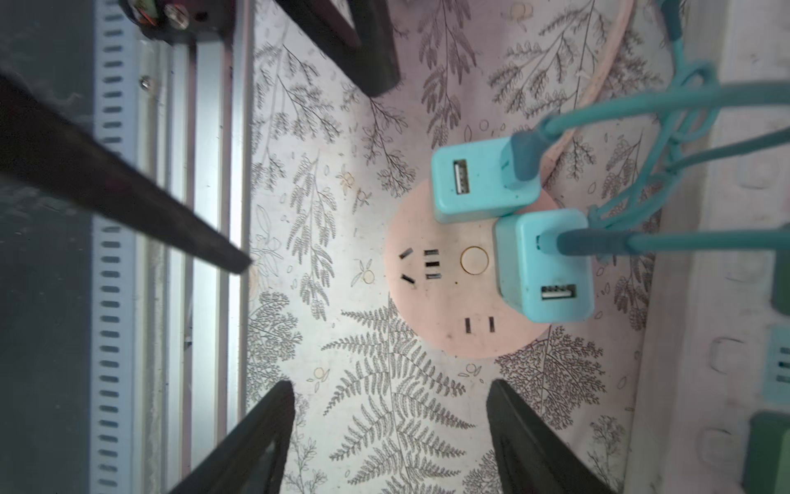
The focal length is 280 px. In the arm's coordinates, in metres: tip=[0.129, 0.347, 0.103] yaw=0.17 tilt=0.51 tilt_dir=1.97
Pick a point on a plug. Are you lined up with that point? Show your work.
Plug: pixel (544, 280)
Going straight down, the gripper lands at: (404, 324)
Gap right in the picture ≈ 0.058 m
Gap up in the picture ≈ 0.037 m
Picture right, in the arm's axes = (cos(yaw), sin(yaw)) = (cos(0.17), sin(0.17)) = (0.986, 0.169)
Picture up, in the arm's axes = (-sin(yaw), cos(yaw)) = (-0.169, 0.986)
Move = gap right × picture right + gap up × picture up = 0.058 × (0.986, 0.169) + 0.037 × (-0.169, 0.986) = (0.051, 0.046) m
Goal = tip + move = (0.129, 0.347) + (0.051, 0.046) = (0.180, 0.393) m
Length of the move = √(0.051² + 0.046²) = 0.069 m
Lined up (within 0.02 m)? 0.069 ≥ 0.02, so no
